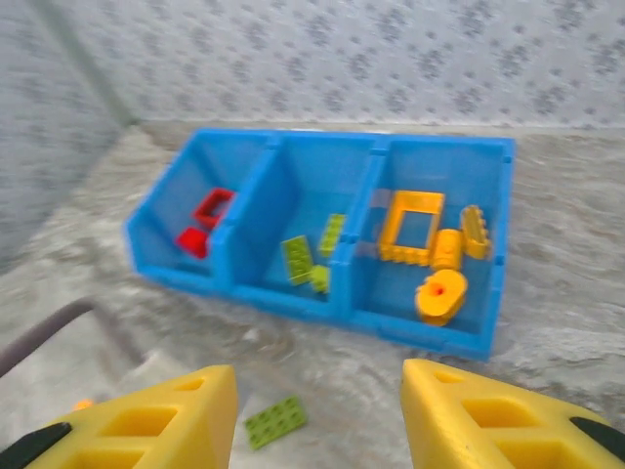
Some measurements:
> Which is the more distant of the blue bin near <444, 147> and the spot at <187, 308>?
The spot at <187, 308>
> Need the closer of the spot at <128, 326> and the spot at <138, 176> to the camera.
The spot at <128, 326>
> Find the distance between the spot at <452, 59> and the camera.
571 mm
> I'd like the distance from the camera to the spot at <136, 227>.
512 mm
